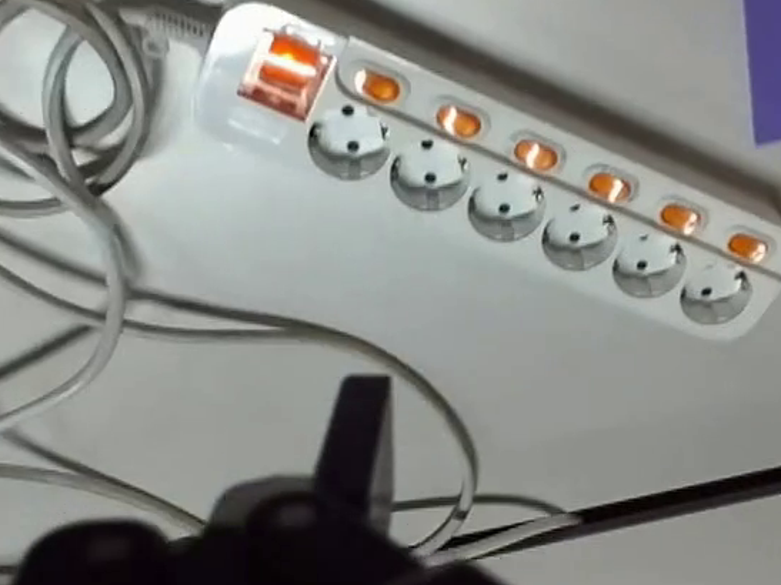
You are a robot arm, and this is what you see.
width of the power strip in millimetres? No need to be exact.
82

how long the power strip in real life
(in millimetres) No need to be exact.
307

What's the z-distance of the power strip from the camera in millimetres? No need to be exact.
487

